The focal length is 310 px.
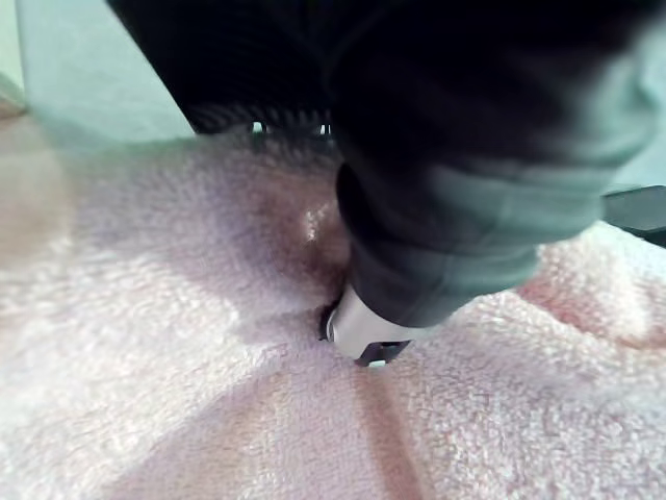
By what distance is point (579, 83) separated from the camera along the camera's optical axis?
4.1cm

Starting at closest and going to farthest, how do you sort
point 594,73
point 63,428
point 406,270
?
1. point 594,73
2. point 406,270
3. point 63,428

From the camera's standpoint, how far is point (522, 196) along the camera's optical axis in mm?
53

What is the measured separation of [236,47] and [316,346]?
3.67 inches

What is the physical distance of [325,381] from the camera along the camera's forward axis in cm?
11.3

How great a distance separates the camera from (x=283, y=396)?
0.112 meters

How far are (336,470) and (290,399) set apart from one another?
0.092 feet

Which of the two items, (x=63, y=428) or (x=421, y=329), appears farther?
(x=63, y=428)

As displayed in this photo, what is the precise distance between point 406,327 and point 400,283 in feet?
0.042

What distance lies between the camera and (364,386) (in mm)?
111

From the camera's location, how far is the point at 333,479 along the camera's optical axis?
0.107m

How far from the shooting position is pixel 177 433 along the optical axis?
107mm

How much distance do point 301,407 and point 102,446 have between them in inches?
2.61

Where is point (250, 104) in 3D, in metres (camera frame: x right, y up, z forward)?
(-0.029, 0.050, 0.100)

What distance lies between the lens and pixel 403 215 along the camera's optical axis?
2.40 inches

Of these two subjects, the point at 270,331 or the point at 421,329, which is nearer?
the point at 421,329

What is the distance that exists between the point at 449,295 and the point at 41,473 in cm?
13.8

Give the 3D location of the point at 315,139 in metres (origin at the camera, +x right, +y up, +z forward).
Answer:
(-0.009, 0.044, 0.113)

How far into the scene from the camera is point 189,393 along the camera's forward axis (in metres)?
0.108

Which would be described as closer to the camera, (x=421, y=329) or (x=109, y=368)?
(x=421, y=329)

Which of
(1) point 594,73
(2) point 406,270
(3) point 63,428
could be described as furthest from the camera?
(3) point 63,428

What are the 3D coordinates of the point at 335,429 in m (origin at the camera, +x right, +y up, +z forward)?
(-0.002, -0.059, 0.110)

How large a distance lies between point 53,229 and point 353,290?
0.394ft
